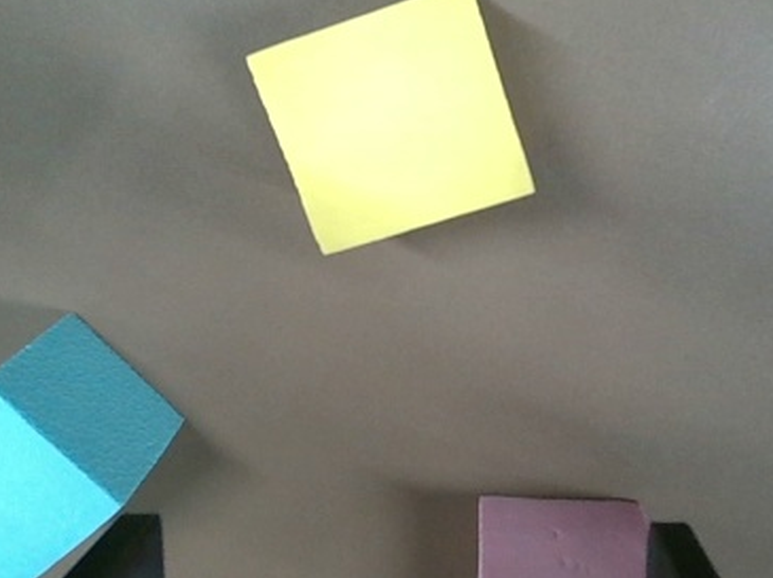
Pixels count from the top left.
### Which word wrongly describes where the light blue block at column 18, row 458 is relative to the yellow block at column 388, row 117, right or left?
Right.

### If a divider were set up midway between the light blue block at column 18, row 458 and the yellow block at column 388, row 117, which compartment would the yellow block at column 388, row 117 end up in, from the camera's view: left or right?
Right.

